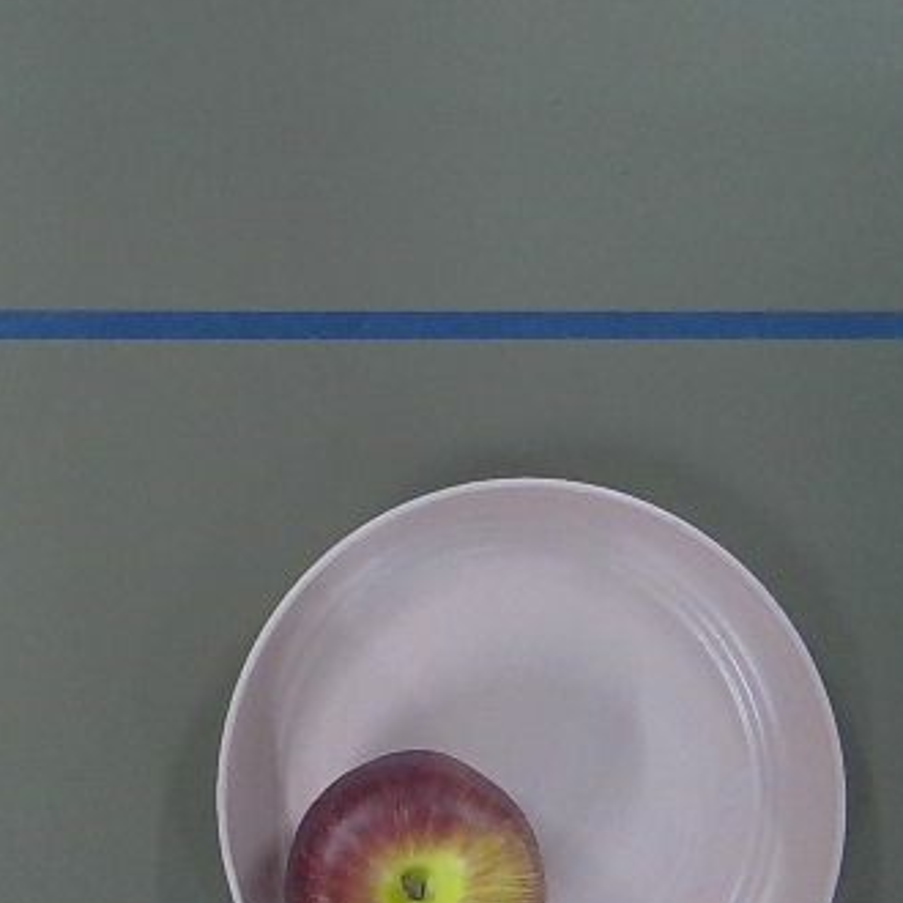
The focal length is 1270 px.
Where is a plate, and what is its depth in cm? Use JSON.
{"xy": [554, 633], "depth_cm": 43.0}
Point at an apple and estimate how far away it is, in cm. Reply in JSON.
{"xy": [414, 879], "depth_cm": 35.6}
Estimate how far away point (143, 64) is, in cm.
45.5
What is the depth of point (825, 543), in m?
0.441
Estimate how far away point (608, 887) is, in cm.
42.0
